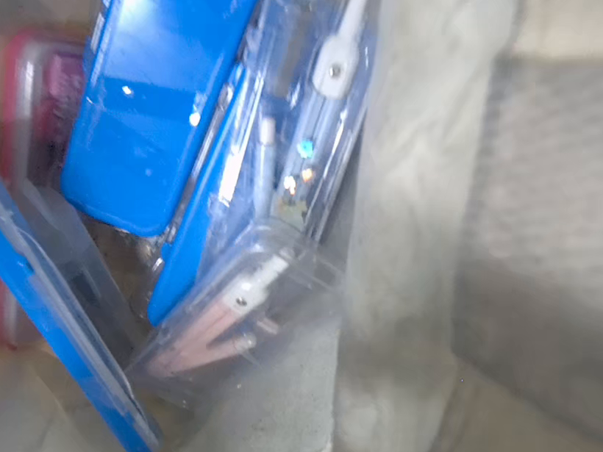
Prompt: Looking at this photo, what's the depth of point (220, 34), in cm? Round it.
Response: Approx. 16 centimetres.

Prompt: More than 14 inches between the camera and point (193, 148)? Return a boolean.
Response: False

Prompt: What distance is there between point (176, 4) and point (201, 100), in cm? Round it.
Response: Approx. 3 centimetres.

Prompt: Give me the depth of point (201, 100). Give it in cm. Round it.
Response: Approx. 16 centimetres.

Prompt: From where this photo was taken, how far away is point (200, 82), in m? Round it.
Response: Approx. 0.16 metres.

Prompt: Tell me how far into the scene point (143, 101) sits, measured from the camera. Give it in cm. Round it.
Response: Approx. 16 centimetres.

